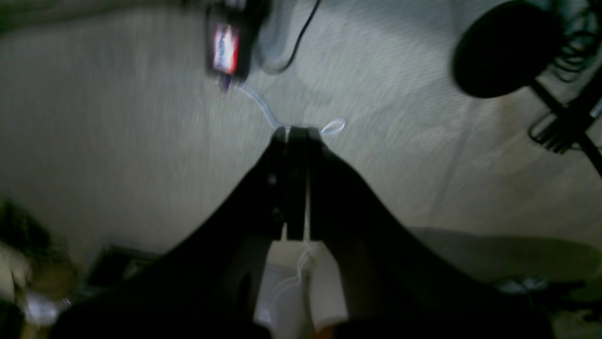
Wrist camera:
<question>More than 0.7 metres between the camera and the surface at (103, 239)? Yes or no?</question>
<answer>yes</answer>
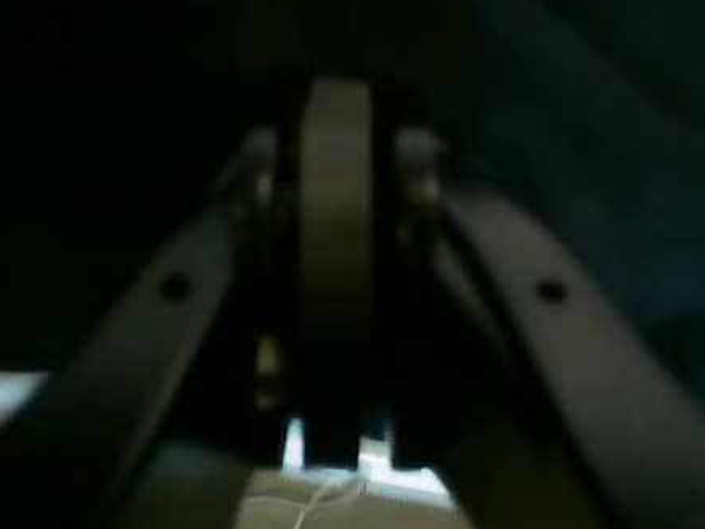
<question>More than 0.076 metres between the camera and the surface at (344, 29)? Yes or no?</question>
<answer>yes</answer>
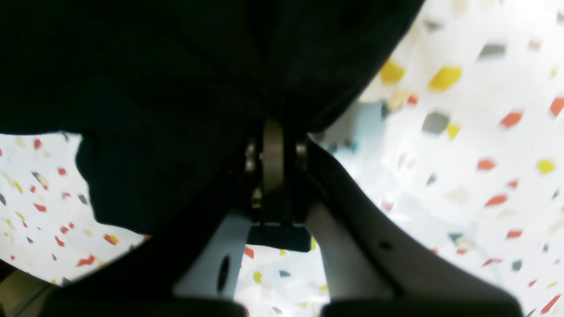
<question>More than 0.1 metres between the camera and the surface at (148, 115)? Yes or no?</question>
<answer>yes</answer>
